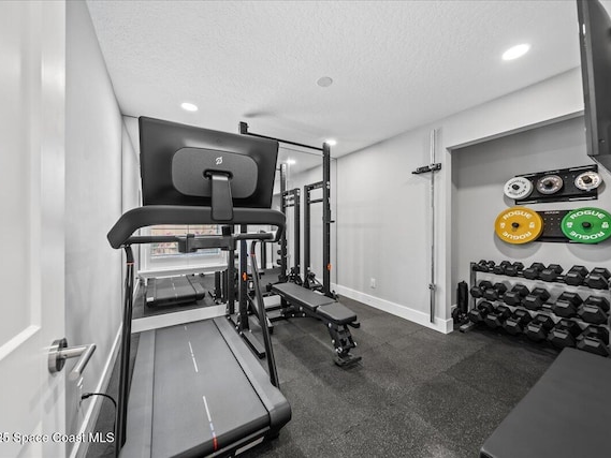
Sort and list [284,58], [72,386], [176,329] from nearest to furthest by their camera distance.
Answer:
[72,386]
[284,58]
[176,329]

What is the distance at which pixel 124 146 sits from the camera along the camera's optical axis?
3238mm

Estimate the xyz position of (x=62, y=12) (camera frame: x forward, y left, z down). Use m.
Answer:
(0.72, 0.69, -0.62)

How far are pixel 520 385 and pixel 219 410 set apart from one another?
237 centimetres

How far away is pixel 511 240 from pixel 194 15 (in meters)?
3.72

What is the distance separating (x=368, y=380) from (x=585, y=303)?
7.05 feet

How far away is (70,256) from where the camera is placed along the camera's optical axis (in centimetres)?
141

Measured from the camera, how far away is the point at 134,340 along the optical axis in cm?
286

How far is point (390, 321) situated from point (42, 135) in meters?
3.66

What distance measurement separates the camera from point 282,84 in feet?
7.95

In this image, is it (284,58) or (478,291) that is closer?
(284,58)

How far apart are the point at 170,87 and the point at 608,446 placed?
11.9ft

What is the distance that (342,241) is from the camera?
15.7ft

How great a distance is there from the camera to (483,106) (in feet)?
8.74

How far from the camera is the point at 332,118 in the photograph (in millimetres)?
3164

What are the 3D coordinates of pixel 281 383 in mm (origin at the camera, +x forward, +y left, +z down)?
(2081, 191, 1307)

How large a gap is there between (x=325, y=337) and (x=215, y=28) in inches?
120

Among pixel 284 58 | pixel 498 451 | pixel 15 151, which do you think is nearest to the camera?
pixel 15 151

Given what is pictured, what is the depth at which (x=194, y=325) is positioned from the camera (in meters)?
2.75

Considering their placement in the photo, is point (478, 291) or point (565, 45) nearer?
point (565, 45)

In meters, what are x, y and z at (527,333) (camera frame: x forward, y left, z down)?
(2.44, -2.29, 1.07)

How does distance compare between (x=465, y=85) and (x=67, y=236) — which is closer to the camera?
(x=67, y=236)

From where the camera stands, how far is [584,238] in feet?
7.61
